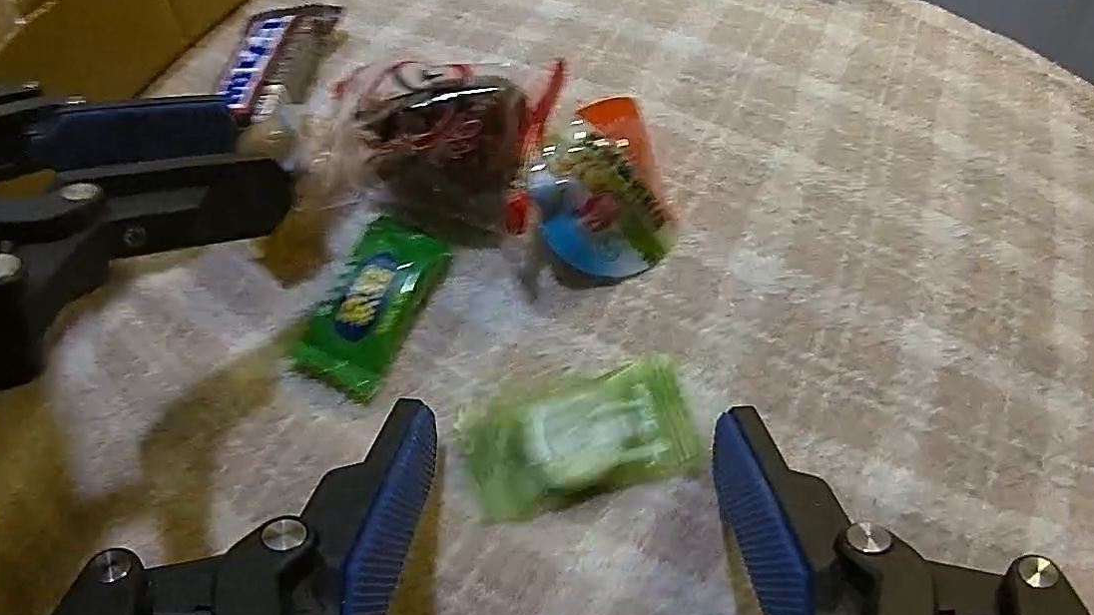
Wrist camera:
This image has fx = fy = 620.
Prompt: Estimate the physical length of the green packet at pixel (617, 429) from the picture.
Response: Probably 4.7 cm.

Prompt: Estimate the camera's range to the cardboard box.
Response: Looks like 17.2 cm.

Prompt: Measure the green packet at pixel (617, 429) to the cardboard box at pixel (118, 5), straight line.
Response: approx 22.8 cm

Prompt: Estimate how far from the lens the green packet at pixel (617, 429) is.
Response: That's 12.3 cm.

